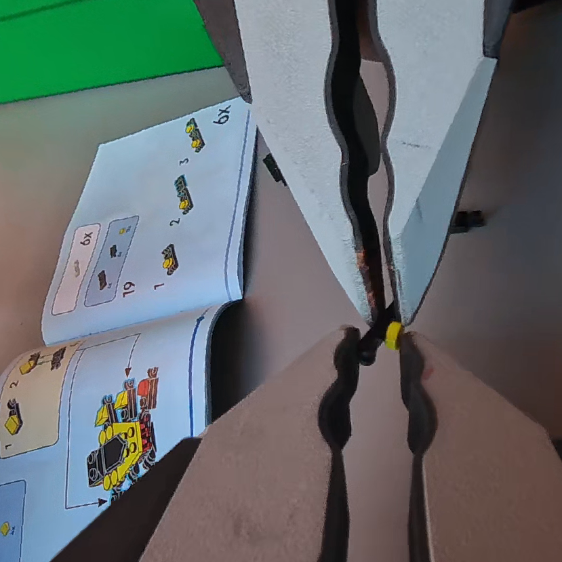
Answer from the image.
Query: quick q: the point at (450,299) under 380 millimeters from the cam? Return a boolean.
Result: true
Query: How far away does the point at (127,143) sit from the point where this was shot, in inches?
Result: 13.6
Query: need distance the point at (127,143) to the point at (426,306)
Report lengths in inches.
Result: 8.6
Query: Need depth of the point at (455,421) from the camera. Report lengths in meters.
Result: 0.091
